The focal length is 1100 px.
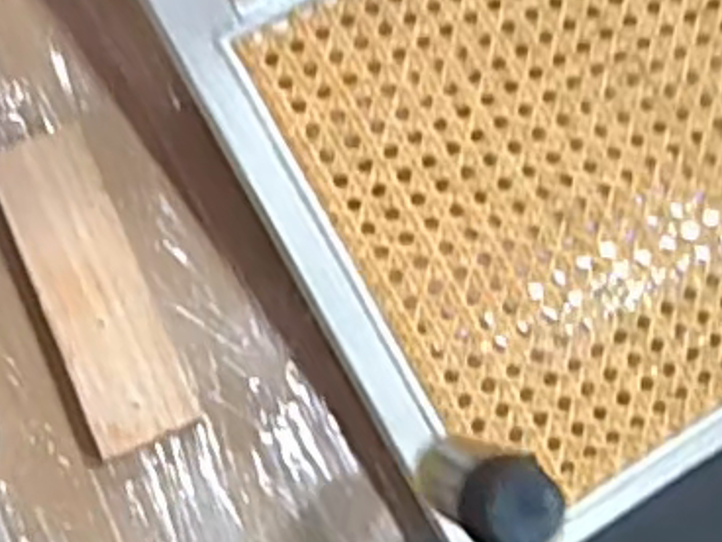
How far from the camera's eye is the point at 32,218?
0.533m

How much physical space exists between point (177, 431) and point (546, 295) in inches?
7.51

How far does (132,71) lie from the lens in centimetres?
58.4

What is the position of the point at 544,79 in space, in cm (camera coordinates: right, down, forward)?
(9.0, -9.5, 55.0)

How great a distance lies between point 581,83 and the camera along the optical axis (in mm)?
555

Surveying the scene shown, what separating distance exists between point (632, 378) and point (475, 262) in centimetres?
9.9

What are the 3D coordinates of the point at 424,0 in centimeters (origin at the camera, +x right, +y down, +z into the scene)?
(3.1, -13.3, 54.0)

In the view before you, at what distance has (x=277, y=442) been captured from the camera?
554 millimetres

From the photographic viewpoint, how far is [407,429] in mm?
524

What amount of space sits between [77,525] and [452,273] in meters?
0.222

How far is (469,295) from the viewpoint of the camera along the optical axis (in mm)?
533

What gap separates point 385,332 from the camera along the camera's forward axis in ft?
1.722

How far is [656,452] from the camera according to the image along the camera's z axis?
1.811 feet

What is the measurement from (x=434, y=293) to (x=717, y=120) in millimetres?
171

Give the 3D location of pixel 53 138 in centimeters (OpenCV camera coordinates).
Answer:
(-15.7, -6.8, 55.0)

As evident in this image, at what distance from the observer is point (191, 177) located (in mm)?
574
